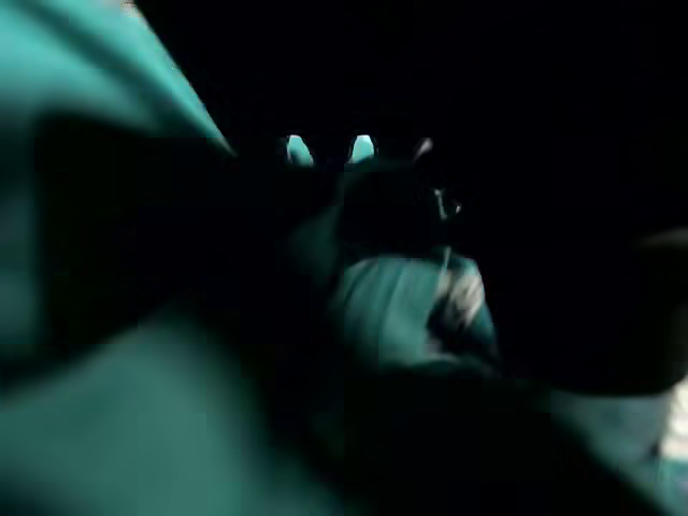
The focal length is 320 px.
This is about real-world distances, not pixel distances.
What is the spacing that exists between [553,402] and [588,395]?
1.7 centimetres

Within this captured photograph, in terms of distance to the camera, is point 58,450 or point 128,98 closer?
point 58,450

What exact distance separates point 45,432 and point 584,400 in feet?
0.29

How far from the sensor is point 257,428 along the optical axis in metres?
0.05

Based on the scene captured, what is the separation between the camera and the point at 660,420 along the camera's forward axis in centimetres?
6.5

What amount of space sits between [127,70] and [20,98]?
0.02m

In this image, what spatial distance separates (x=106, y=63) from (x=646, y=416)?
0.415 ft

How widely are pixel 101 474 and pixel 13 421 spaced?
1.2 cm

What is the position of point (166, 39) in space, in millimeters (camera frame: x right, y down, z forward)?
(-38, -46, 65)

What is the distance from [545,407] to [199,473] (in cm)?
6.0

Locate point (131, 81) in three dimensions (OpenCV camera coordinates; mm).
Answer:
(-44, -37, 65)

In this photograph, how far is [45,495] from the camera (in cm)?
3.7

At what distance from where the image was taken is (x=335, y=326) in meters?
0.07

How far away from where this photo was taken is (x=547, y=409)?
0.204 feet

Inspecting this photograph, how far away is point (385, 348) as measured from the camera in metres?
0.07

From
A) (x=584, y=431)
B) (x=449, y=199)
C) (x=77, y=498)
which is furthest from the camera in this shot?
(x=449, y=199)

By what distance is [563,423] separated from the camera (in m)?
0.06

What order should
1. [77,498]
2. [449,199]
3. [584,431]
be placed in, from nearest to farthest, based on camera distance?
[77,498] < [584,431] < [449,199]

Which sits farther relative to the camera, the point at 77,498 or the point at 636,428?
the point at 636,428

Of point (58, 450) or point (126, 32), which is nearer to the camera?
point (58, 450)

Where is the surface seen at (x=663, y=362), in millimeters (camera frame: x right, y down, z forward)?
(66, 20, 69)

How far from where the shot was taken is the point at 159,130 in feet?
0.22

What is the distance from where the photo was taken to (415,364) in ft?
0.23
